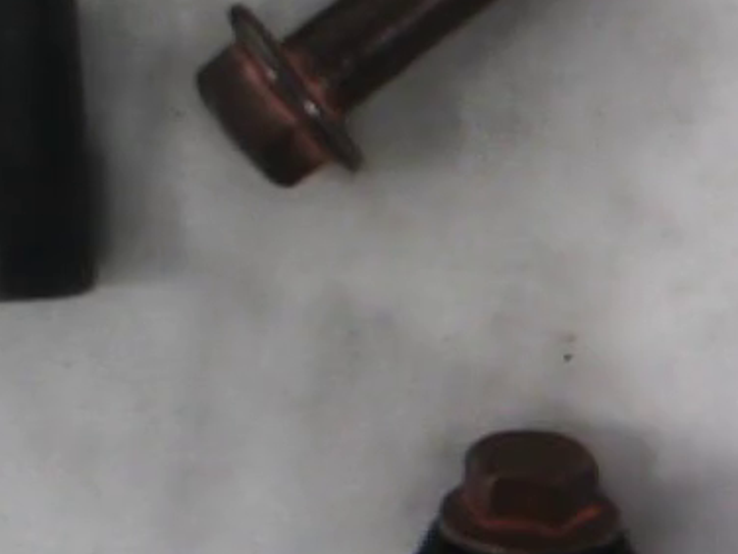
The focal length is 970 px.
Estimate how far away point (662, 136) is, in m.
0.112
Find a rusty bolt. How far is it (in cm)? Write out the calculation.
Pixel: (528, 507)
Edges: (446, 498), (605, 498)
Apparent size = 605 - 446 = 159 px
Real size ≈ 1.8 cm
Depth = focal length * real size / apparent size = 970 * 1.8 / 159 = 11.0 cm
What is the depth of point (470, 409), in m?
0.117
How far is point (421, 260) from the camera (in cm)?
11.4
